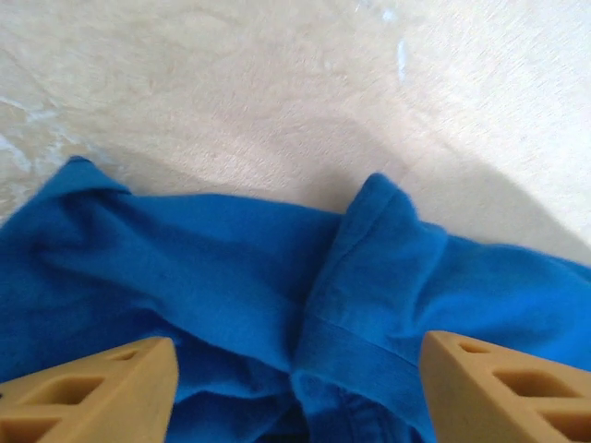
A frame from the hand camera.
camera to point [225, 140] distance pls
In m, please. 0.12 m.
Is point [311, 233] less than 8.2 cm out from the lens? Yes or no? No.
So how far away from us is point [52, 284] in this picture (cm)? 10 cm.
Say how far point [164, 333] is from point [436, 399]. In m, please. 0.08 m.
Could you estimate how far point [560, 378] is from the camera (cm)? 7 cm.
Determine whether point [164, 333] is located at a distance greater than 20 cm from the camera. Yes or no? No.
